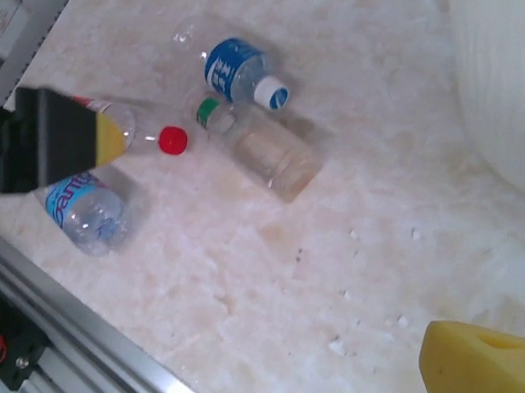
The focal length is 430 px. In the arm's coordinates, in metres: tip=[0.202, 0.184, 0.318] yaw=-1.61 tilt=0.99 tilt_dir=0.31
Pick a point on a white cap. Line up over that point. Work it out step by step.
White cap: pixel (270, 91)
Going straight down, the gripper lands at: (385, 375)
Offset right in the image ≈ -0.059 m
Offset up in the image ≈ 0.259 m
Image right, in the arm's axes = (cos(yaw), sin(yaw)) = (cos(-1.61), sin(-1.61)) = (-0.039, -0.999)
Image up, in the arm's axes = (-sin(yaw), cos(yaw)) = (0.999, -0.039)
Move = offset right × image right + offset up × image up = -0.059 × (-0.039, -0.999) + 0.259 × (0.999, -0.039) = (0.261, 0.049) m
New position = tip + move = (0.202, 0.184) + (0.261, 0.049) = (0.463, 0.233) m
Length of the move = √(0.261² + 0.049²) = 0.266 m
Lined up already (within 0.02 m)? 0.266 ≥ 0.02, so no
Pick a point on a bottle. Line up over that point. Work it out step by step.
Bottle: pixel (226, 48)
Going straight down, the gripper lands at: (385, 375)
Offset right in the image ≈ -0.096 m
Offset up in the image ≈ 0.315 m
Image right, in the arm's axes = (cos(yaw), sin(yaw)) = (cos(-1.61), sin(-1.61)) = (-0.039, -0.999)
Image up, in the arm's axes = (-sin(yaw), cos(yaw)) = (0.999, -0.039)
Move = offset right × image right + offset up × image up = -0.096 × (-0.039, -0.999) + 0.315 × (0.999, -0.039) = (0.318, 0.084) m
New position = tip + move = (0.202, 0.184) + (0.318, 0.084) = (0.520, 0.268) m
Length of the move = √(0.318² + 0.084²) = 0.329 m
Lined up already (within 0.02 m)? 0.329 ≥ 0.02, so no
